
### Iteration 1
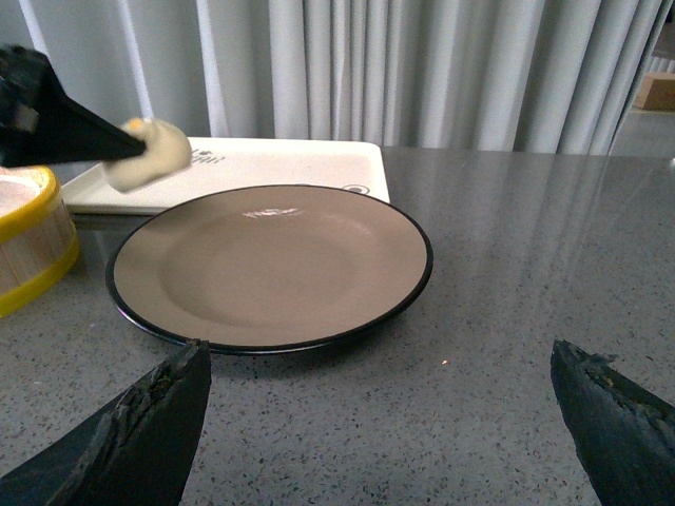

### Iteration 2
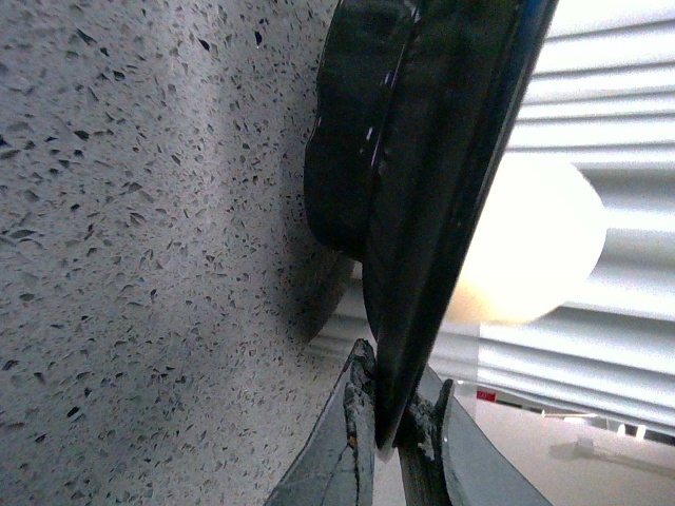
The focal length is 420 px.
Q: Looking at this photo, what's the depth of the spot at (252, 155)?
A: 129 mm.
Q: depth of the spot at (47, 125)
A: 76 mm.
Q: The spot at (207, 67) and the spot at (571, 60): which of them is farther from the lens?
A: The spot at (571, 60).
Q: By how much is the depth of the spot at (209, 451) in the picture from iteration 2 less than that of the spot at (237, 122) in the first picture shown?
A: 588 mm.
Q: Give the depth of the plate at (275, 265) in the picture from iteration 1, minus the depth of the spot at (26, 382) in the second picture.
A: 275 mm.
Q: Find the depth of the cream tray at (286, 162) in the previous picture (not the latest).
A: 626 mm.
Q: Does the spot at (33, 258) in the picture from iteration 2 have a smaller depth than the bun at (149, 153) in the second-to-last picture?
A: Yes.
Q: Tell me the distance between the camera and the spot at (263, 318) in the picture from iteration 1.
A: 297 mm.
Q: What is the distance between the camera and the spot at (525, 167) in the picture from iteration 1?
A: 636 mm.
